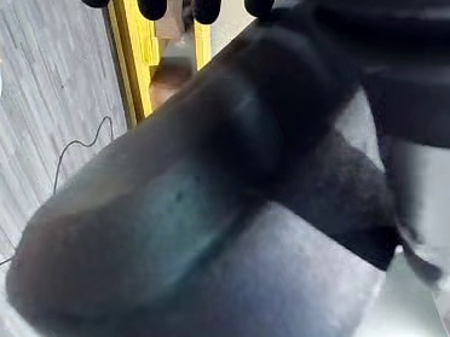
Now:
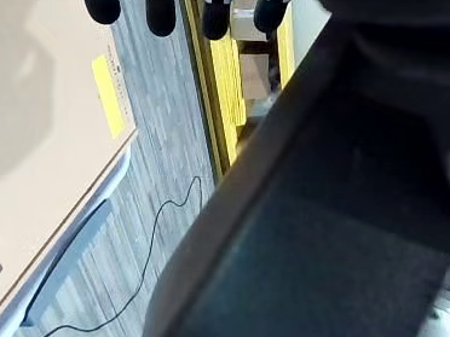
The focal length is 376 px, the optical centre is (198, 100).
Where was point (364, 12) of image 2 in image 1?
on the gripper
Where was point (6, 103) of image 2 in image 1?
out of view
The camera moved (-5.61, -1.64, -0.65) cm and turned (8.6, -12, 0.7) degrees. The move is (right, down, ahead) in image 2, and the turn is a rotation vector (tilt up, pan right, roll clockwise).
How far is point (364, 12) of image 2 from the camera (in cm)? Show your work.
In image 1: it moves with the camera, so can't triangulate
Depth by eye ≈ 8.2 cm
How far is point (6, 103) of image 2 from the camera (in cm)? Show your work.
In image 1: out of view, so can't triangulate
Depth by eye ≈ 29.6 cm
